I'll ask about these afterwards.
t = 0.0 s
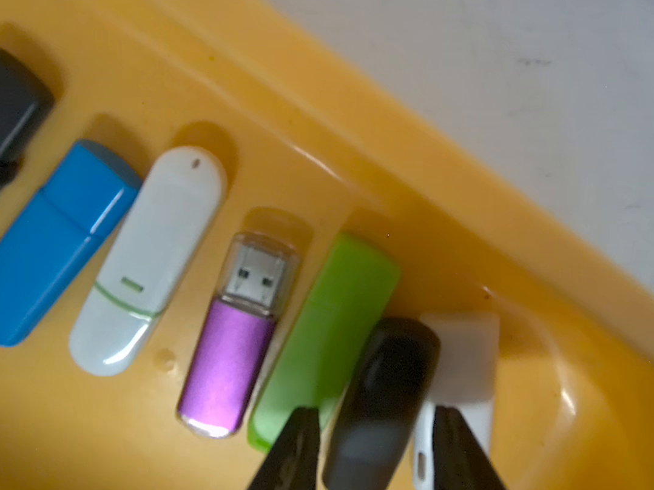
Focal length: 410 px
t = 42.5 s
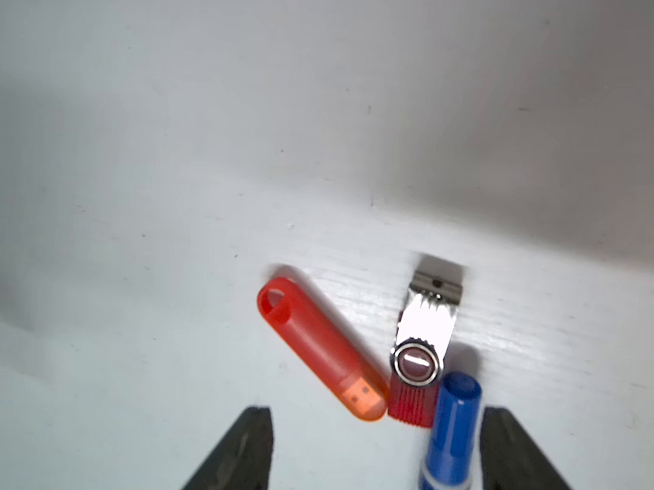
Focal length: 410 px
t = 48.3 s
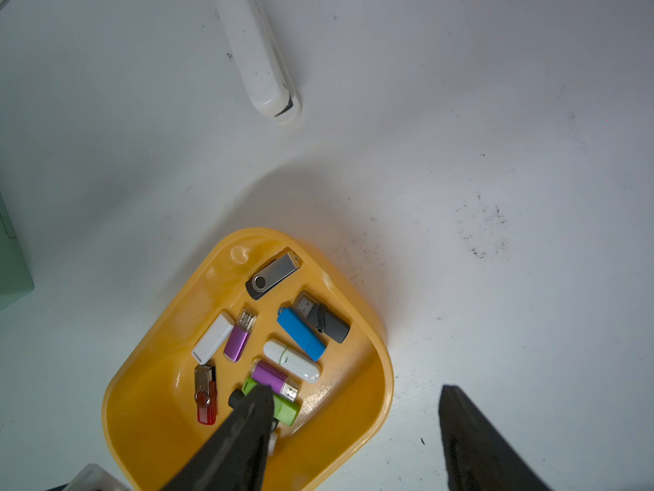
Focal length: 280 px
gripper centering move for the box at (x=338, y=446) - Left 0.3 inches, down 4.9 inches
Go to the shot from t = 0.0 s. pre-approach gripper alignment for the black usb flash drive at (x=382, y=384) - Right 0.2 inches, up 0.2 inches
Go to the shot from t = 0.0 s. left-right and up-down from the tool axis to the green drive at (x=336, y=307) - Left 0.3 inches, up 0.8 inches
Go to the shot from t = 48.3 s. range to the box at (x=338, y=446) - 7.9 inches
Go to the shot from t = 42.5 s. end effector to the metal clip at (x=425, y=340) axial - 1.7 inches
